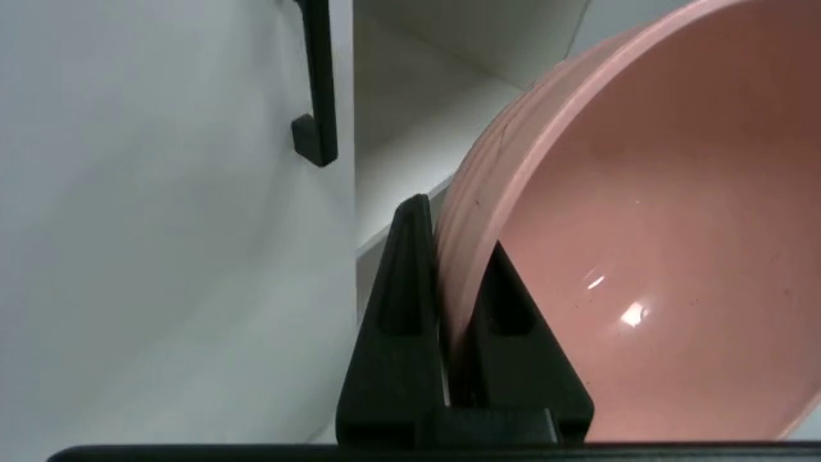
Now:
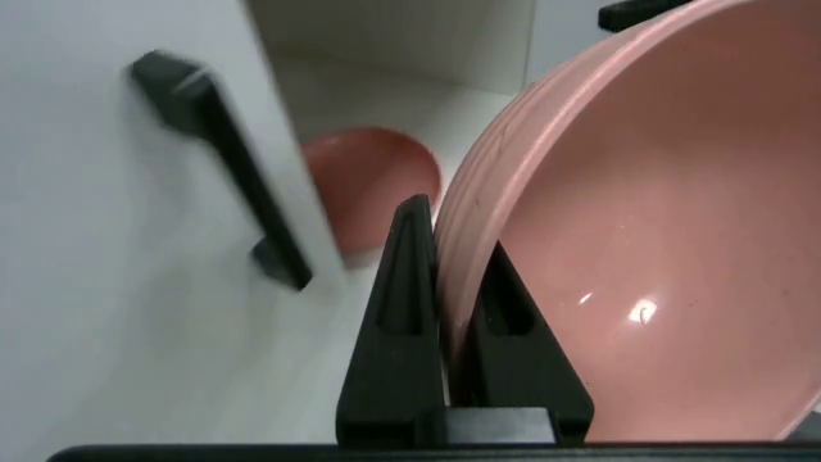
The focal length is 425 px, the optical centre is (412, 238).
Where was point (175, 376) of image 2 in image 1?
[215, 183]
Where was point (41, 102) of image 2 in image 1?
out of view
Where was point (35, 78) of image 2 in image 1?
out of view
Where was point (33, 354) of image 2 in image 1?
[139, 105]
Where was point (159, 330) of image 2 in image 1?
[217, 137]
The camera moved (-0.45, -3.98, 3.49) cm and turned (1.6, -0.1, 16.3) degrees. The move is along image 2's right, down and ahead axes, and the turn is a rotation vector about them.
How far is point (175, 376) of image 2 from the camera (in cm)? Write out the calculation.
Match in image 1: (215, 183)
Lens distortion: small
Corrected for the turn = (215, 183) rotated by (-1.6, 0.1, -16.3) degrees = (210, 252)
Disparity in y = 252 - 376 = -124 px
Pixels from centre = 252 - 238 = 14 px
Depth = (focal length · move down - pixels from centre · move ahead) / disparity = (425 · (-3.98) - 14 · 3.49) / (-124) = (-1691.5 - 48.86) / (-124) = -1740.36 / (-124) = 14.0 cm
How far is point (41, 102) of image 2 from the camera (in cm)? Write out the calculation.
Match in image 1: out of view, so can't triangulate
Depth ≈ 8.9 cm
